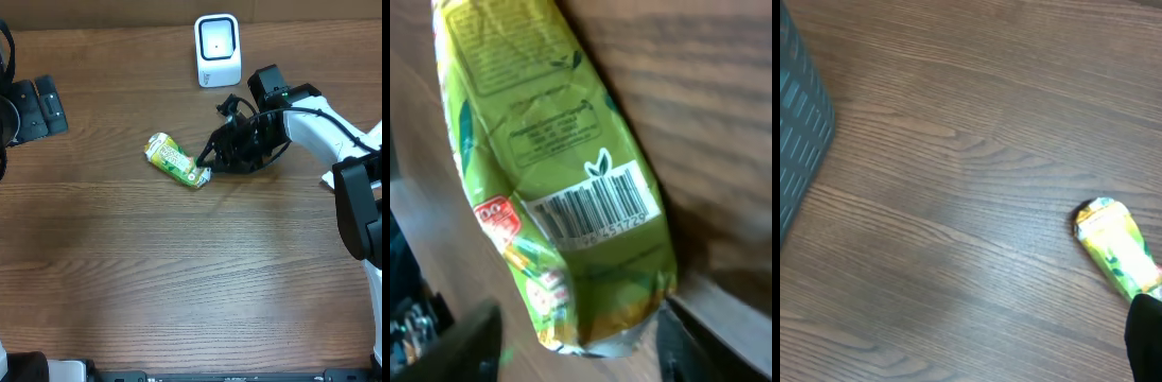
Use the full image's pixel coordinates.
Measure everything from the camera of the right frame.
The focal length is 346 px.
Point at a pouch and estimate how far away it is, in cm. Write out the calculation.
Pixel: (1118, 255)
Endpoints: (1106, 274), (1145, 245)
Span in pixels = √((1145 - 1106)² + (274 - 245)²) = 49 px
Physical span ≈ 5.4 cm
Depth = focal length · physical span / span in pixels = 346 · 5.4 / 49 = 38.1 cm
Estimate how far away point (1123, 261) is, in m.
0.381
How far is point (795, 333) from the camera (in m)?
0.422
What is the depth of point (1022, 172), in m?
0.442
